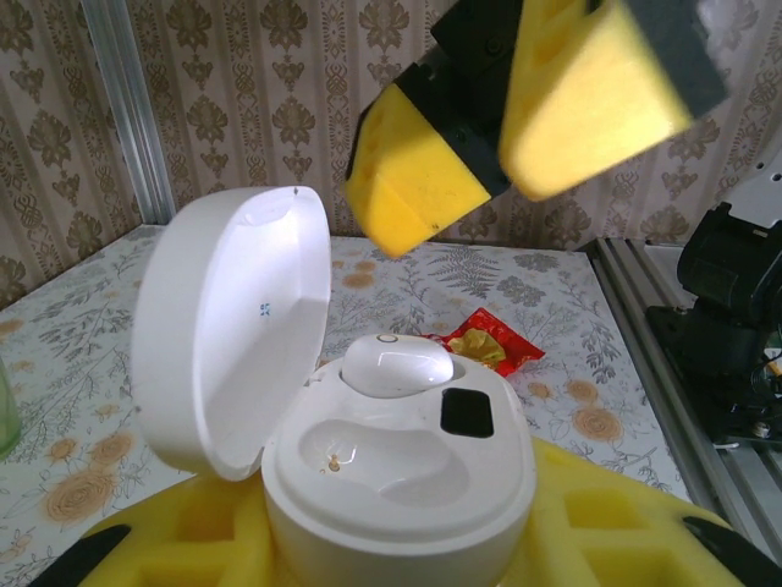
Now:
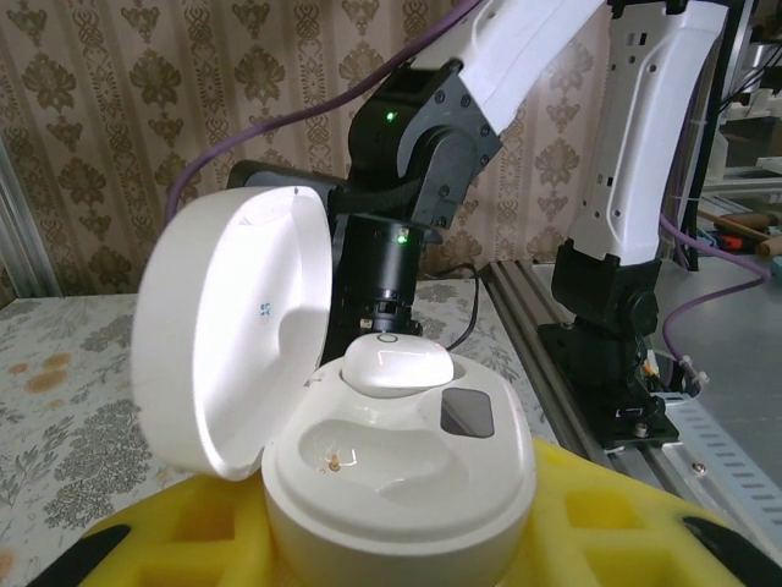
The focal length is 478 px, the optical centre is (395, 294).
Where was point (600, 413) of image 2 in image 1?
[713, 406]
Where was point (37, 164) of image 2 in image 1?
[170, 100]
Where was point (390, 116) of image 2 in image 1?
moved
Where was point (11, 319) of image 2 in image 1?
[137, 241]
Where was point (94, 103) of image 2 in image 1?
[225, 43]
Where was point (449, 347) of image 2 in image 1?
[544, 319]
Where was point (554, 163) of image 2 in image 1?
[688, 134]
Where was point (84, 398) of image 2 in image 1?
hidden
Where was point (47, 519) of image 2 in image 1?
hidden
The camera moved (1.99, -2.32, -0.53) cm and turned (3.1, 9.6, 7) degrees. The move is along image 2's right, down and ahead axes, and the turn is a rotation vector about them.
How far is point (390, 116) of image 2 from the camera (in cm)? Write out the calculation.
In image 1: it moved, so can't triangulate
Estimated depth ≈ 26.8 cm
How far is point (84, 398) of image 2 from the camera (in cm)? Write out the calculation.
In image 1: hidden, so can't triangulate
Estimated depth ≈ 49.9 cm
